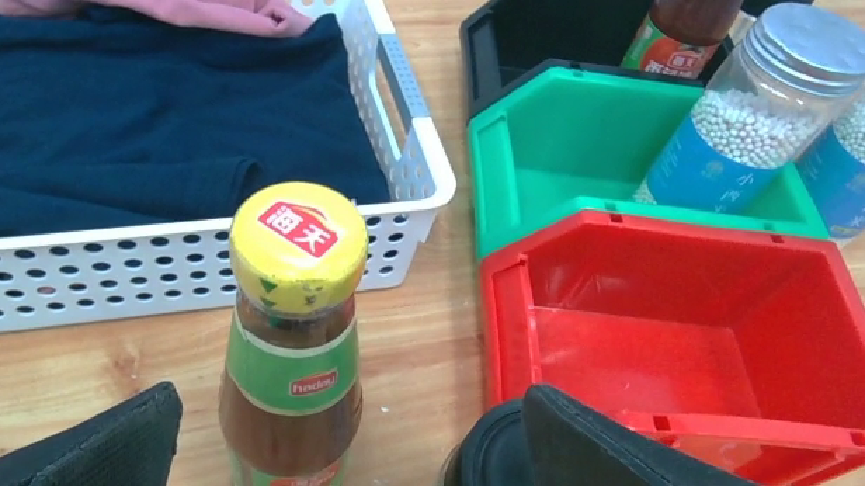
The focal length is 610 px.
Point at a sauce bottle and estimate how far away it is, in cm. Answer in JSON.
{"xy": [291, 393], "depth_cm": 17.5}
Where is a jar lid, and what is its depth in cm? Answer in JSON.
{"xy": [808, 45], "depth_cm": 28.5}
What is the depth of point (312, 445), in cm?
20.3
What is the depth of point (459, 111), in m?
0.470
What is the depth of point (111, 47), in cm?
36.0
